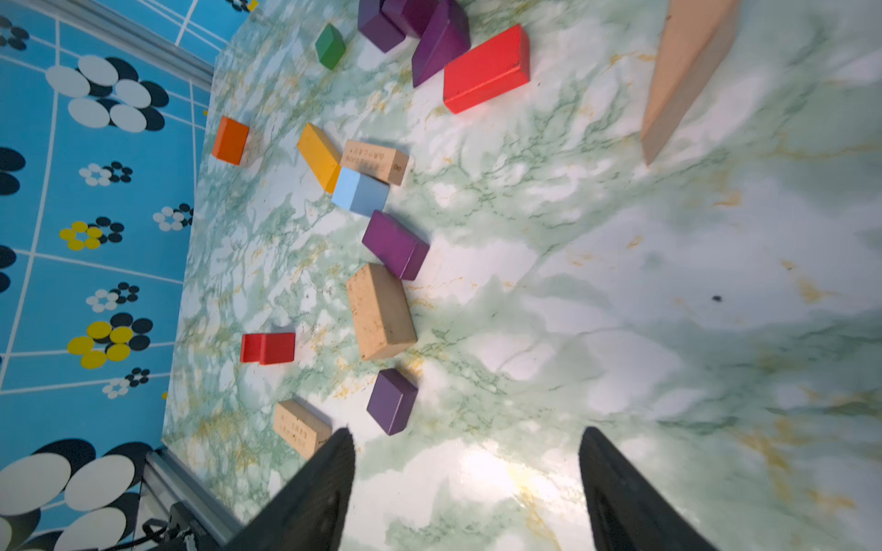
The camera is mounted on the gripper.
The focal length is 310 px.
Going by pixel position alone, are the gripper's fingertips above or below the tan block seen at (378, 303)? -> In the shot, the gripper's fingertips are below the tan block seen at (378, 303).
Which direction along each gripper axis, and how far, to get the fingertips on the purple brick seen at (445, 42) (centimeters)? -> You'd move 1.2 cm to the left, 12.6 cm up and 20.6 cm forward.
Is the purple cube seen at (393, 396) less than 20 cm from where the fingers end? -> yes
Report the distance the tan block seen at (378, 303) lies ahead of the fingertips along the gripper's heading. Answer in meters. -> The tan block seen at (378, 303): 0.114 m.
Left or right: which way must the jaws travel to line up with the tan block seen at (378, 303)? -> Left, judging by the image.
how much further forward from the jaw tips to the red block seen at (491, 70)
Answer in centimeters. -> 16.6 cm or so.
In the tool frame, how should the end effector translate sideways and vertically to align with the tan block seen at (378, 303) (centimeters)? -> To line the gripper up with the tan block seen at (378, 303) in its own frame, it should move 5.5 cm to the left and 2.4 cm down.
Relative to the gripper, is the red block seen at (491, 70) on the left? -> no
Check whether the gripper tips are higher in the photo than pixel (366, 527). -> Yes.
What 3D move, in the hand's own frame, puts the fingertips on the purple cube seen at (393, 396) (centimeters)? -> The hand-frame displacement from the fingertips to the purple cube seen at (393, 396) is 4.5 cm to the left, 7.7 cm down and 8.8 cm forward.
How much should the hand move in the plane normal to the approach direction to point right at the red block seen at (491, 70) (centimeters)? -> The alignment correction needed for the red block seen at (491, 70) in the gripper's own frame is 1.9 cm to the right and 10.6 cm up.
